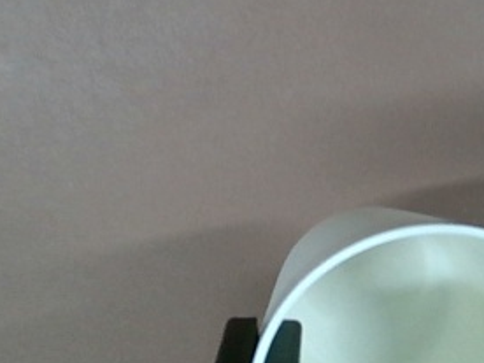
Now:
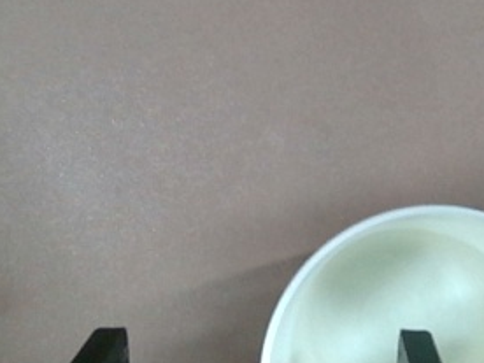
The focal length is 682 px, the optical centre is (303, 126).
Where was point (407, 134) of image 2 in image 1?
[112, 70]
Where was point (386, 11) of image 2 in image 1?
out of view
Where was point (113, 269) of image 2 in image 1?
out of view
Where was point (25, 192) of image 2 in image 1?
out of view
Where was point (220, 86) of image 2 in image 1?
out of view
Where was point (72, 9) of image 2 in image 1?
out of view
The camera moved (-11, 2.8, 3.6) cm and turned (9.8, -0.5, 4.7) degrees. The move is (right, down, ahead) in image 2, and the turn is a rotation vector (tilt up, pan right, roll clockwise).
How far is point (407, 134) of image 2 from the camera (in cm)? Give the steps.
In image 1: (112, 70)
Lens distortion: small
Corrected for the turn = (112, 70) rotated by (-9.8, 0.5, -4.7) degrees = (119, 202)
Shift in x = 119 − 407 = -288 px
Pixels from centre = 119 − 303 = -184 px
Depth = (focal length × move right − pixels from centre × move ahead) ÷ shift = (682 × (-11) − (-184) × 3.6) ÷ (-288) = (-7502 − (-662.4)) ÷ (-288) = -6839.6 ÷ (-288) = 23.7 cm
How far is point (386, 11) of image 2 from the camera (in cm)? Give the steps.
In image 1: out of view, so can't triangulate
Depth ≈ 24.1 cm
